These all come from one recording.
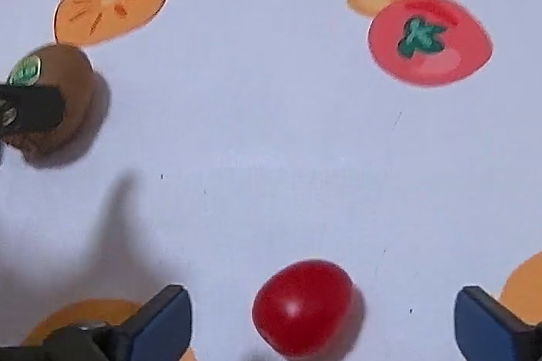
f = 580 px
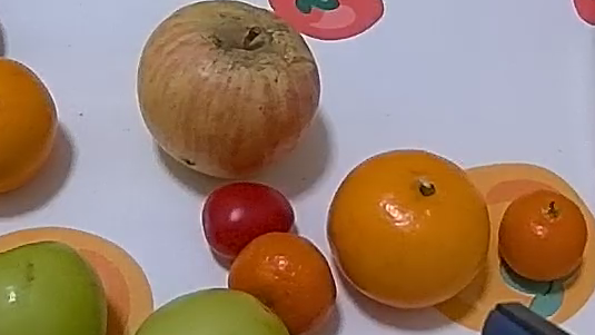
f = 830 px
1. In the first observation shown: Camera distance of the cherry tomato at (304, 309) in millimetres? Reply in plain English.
Relative to the camera, the cherry tomato at (304, 309) sits at a depth of 181 millimeters.
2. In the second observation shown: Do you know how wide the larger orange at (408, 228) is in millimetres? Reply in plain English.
For the larger orange at (408, 228), the width is 61 millimeters.
